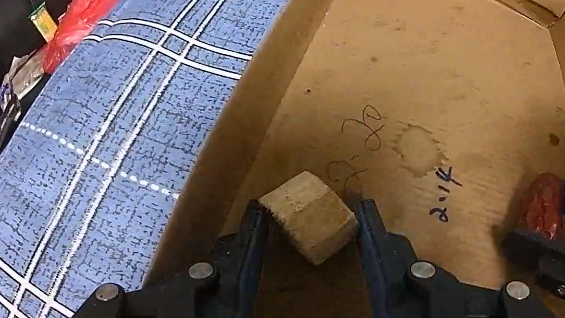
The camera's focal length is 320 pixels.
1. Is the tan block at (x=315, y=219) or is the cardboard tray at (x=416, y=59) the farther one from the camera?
The cardboard tray.
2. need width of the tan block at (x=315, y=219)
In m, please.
0.021 m.
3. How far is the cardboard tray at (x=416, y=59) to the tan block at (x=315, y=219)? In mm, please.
124 mm.
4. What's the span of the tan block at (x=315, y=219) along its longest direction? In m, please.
0.030 m.
